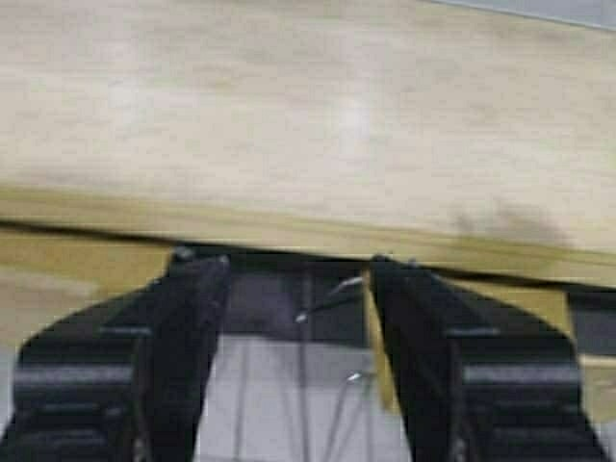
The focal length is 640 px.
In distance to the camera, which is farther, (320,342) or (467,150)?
(320,342)

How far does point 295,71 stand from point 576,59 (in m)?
0.482

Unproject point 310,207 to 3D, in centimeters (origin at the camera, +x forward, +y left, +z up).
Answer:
(79.1, -0.2, 5.3)

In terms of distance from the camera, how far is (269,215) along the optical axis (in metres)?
0.807

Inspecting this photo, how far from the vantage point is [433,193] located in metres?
0.824

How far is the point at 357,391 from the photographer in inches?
55.56

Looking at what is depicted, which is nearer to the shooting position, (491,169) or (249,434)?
(491,169)

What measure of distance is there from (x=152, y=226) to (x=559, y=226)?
1.711ft

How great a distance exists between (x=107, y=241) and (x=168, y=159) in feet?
1.007

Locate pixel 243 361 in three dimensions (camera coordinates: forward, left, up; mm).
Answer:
(1410, 144, -245)

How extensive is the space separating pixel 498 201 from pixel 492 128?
0.139 m

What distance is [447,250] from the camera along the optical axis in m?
0.830

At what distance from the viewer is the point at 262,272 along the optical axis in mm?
1550

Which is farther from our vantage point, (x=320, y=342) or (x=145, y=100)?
(x=320, y=342)

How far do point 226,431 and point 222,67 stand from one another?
756 millimetres

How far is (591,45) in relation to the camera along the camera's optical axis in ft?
3.566

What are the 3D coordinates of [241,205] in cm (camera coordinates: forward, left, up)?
(78.3, 8.2, 5.5)

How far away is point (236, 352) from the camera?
55.84 inches

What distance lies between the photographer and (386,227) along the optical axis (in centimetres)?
80.2

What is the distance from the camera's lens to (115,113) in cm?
82.2

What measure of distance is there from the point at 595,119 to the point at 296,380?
2.614 feet
